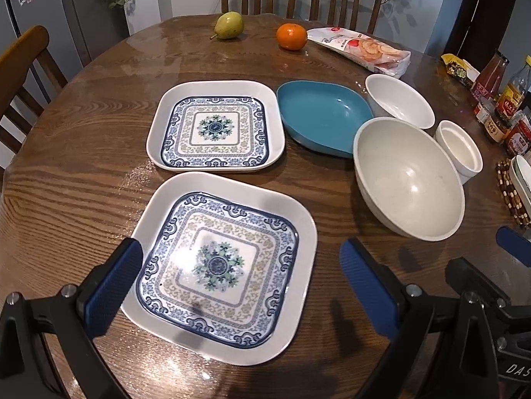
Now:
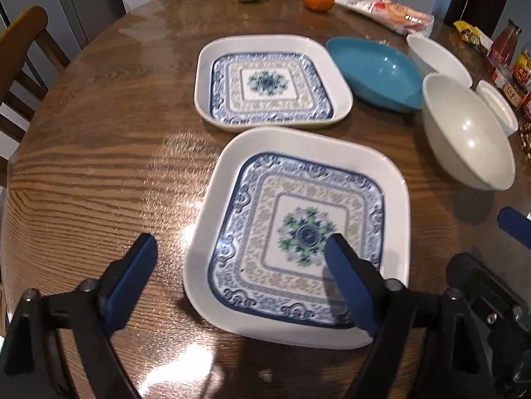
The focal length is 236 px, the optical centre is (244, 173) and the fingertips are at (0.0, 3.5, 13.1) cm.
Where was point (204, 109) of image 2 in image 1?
[154, 150]
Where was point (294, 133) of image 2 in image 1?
[219, 178]
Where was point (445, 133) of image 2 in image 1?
[364, 184]
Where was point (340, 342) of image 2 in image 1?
[234, 358]
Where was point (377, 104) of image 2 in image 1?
[315, 150]
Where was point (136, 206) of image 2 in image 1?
[96, 225]
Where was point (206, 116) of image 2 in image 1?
[153, 158]
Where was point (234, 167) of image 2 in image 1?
[167, 202]
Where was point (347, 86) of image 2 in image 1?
[284, 133]
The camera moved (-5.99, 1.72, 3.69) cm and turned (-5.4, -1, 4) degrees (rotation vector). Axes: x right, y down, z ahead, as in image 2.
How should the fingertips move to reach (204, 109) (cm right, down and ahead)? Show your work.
In image 1: (154, 150)
Lens distortion: too large to triangulate
Depth by eye ≈ 21.5 cm
Right of the camera ≈ -3.8 cm
Down from the camera ≈ -6.0 cm
From the fingertips = (right, down, depth) - fingertips = (-3.8, -6.0, 21.5) - (0.0, 3.5, 13.1) = (-3.8, -9.5, 8.4) cm
Would the fingertips close on that exact spot? no
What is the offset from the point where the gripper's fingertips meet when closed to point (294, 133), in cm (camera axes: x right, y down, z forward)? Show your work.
In image 1: (219, 178)
Lens distortion: small
With the camera's turn undone = (219, 178) rotated by (5.4, 1, -4) degrees = (223, 157)
Disparity in x = 223 - 294 = -71 px
Pixels from centre = 223 - 244 = -21 px
Depth = (focal length * move right - pixels from centre * move ahead) / disparity = (236 * (-5.99) - (-21) * 3.69) / (-71) = (-1413.64 - (-77.49)) / (-71) = -1336.15 / (-71) = 18.8 cm
Right of the camera = (x - centre x) * depth / focal length = (294 - 244) * 18.8 / 236 = 4.0 cm
Down from the camera = (y - centre y) * depth / focal length = (133 - 173) * 18.8 / 236 = -3.2 cm
From the fingertips = (right, down, depth) - fingertips = (4.0, -3.2, 18.8) - (0.0, 3.5, 13.1) = (4.0, -6.7, 5.7) cm
Would the fingertips close on that exact spot? no
